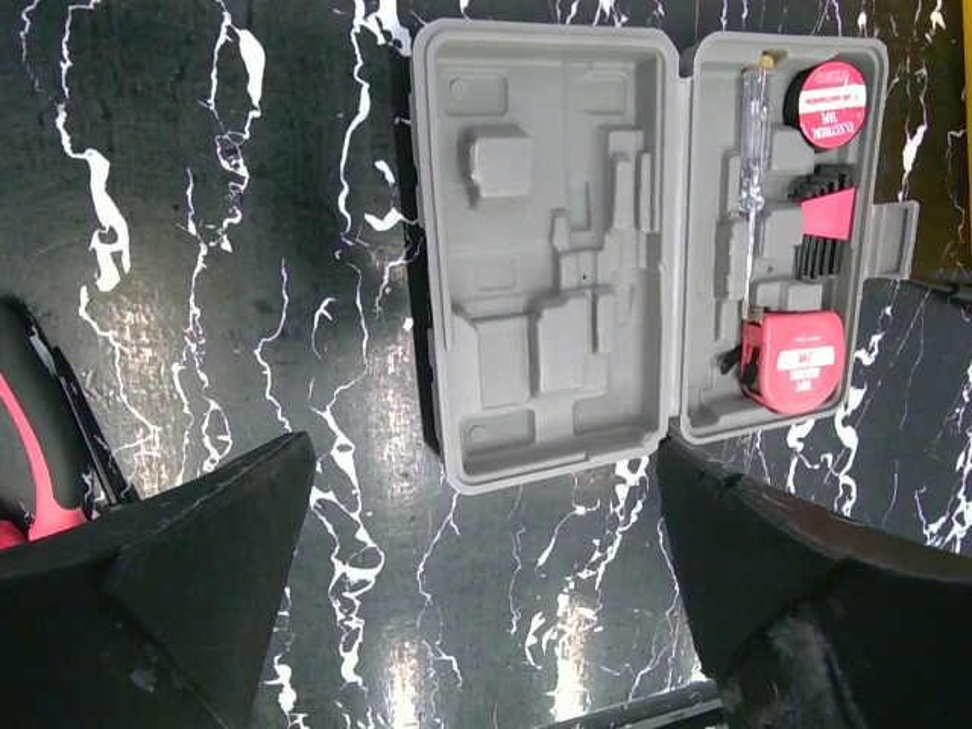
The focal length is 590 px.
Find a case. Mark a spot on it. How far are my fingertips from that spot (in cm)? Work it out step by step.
Where the fingertips would meet: pixel (480, 447), depth ≈ 14.9 cm
Case: pixel (579, 163), depth ≈ 27.7 cm
Ahead = object depth - fingertip depth = 27.7 - 14.9 = 12.8 cm
Right of the fingertips ≈ 4.5 cm
Down from the fingertips ≈ -11.6 cm
Straight-line distance = √(ahead² + right² + down²) = √(12.8² + 4.5² + (-11.6)²) = 17.9 cm
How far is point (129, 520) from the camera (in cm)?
8.7
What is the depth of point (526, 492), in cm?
32.1
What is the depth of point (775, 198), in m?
0.318
